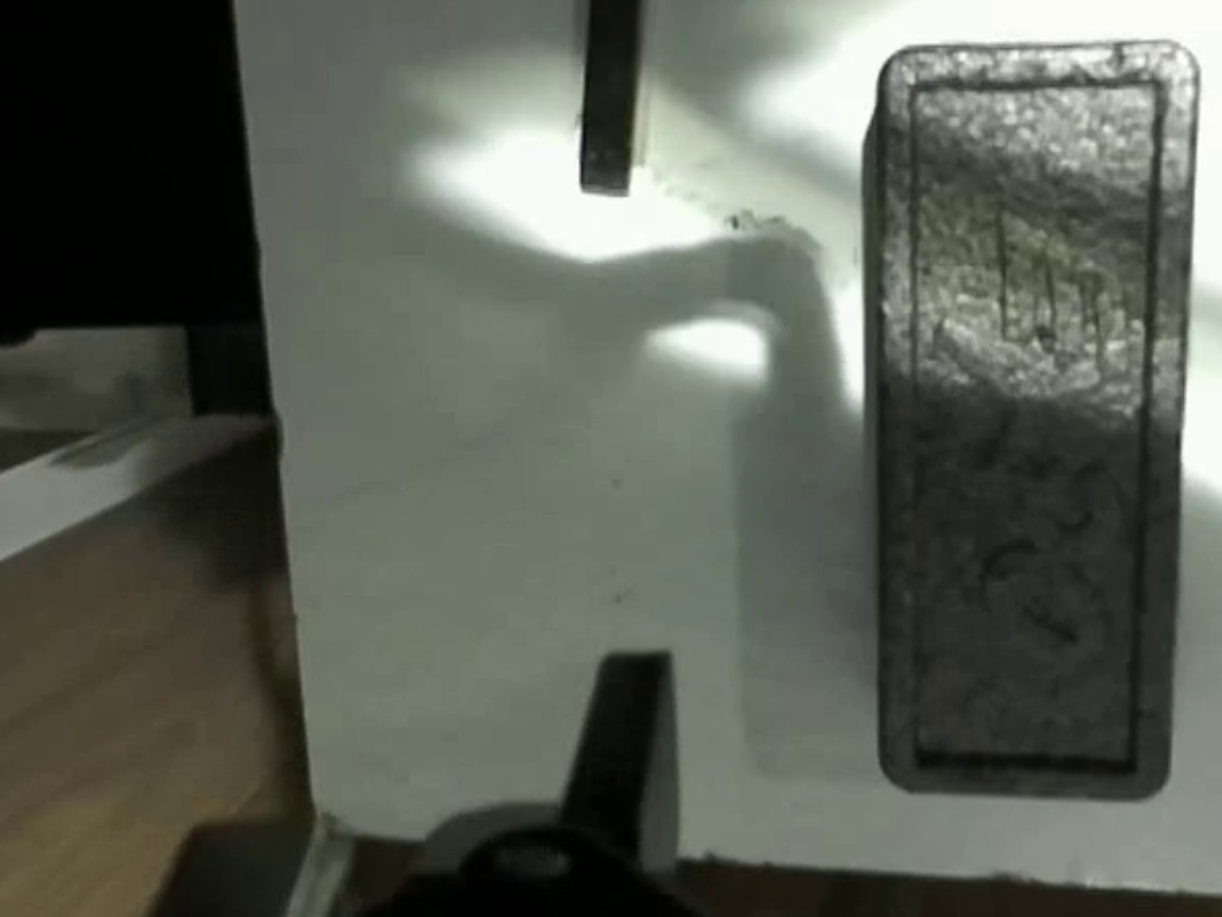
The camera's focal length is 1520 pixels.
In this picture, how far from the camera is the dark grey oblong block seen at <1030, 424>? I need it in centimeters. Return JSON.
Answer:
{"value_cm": 26}
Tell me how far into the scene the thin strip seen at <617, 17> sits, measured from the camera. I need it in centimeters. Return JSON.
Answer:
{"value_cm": 28}
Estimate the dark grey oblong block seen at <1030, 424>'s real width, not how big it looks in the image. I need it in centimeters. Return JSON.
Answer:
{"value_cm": 5}
